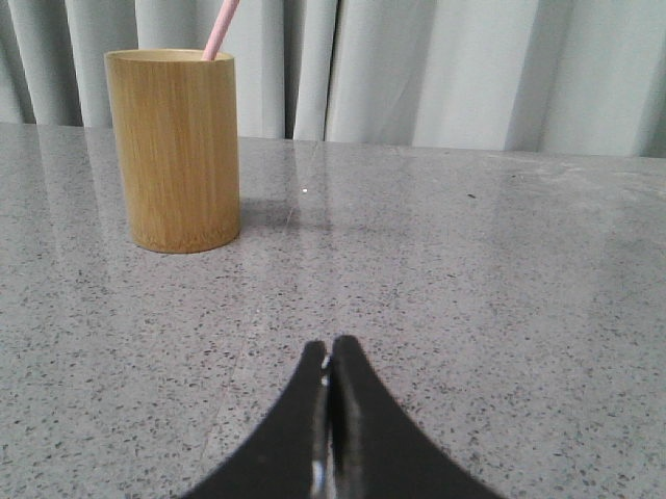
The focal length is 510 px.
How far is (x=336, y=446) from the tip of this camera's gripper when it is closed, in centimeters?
2.4

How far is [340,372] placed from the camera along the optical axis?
0.311ft

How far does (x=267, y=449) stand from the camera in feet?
0.23

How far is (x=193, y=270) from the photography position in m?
0.34

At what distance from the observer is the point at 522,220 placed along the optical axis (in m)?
0.45

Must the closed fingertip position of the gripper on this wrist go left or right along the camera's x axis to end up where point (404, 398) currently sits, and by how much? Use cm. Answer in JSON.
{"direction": "right", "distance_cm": 3.1}

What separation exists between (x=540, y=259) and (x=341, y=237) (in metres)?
0.15

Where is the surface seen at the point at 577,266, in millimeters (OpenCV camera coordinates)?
(176, 21, 368)

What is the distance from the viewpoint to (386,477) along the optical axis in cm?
6.4

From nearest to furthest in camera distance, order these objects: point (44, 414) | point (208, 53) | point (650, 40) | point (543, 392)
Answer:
point (44, 414)
point (543, 392)
point (208, 53)
point (650, 40)

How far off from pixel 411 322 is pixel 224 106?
183mm

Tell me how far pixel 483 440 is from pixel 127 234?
289 millimetres

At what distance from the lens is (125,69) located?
310 mm

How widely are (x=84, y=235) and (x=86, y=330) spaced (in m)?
0.13

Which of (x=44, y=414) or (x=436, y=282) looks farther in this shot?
(x=436, y=282)

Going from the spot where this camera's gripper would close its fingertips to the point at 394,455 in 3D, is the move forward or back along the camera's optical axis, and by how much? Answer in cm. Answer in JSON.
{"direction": "back", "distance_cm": 4.7}

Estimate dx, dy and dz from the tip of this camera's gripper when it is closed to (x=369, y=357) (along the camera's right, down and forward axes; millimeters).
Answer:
(18, 29, 146)

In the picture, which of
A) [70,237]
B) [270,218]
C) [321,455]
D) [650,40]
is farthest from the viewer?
[650,40]

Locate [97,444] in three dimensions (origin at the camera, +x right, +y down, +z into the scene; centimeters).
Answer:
(-9.2, 8.2, 20.5)

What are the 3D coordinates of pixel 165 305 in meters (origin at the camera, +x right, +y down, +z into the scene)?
(-0.095, 0.040, 0.300)

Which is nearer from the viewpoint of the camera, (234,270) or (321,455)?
(321,455)

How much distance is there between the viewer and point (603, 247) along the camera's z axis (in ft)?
1.32

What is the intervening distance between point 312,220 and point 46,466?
26.9 centimetres

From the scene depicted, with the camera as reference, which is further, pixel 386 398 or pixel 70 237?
pixel 70 237

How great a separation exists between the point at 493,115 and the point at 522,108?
3.7 cm

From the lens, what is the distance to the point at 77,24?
0.65 m

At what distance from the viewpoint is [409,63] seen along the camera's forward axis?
2.199ft
